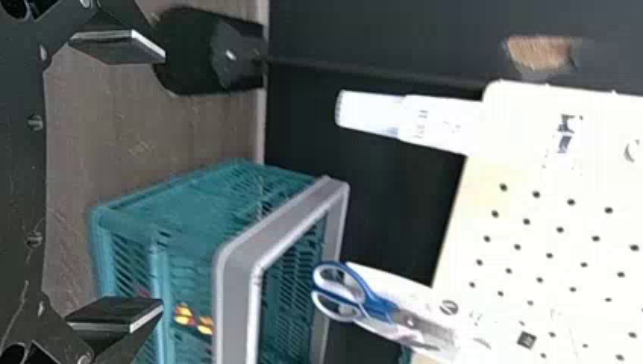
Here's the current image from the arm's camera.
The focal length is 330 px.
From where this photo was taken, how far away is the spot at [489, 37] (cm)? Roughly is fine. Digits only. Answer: 33
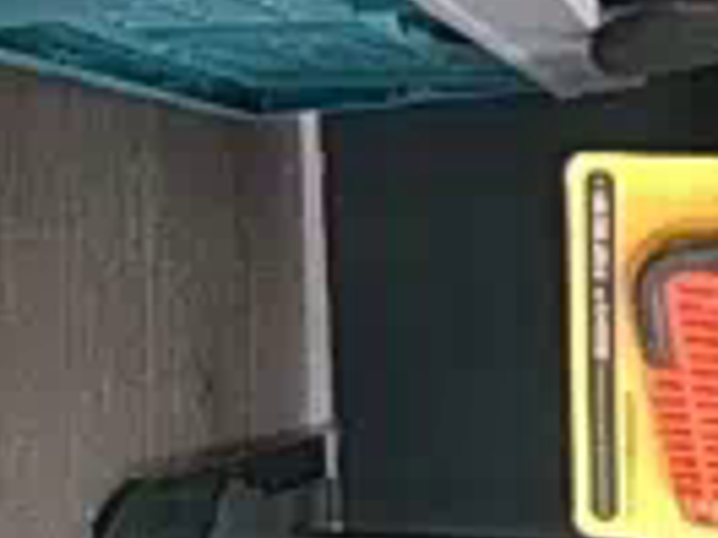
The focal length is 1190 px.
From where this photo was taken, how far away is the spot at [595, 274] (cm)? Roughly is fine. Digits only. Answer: 34
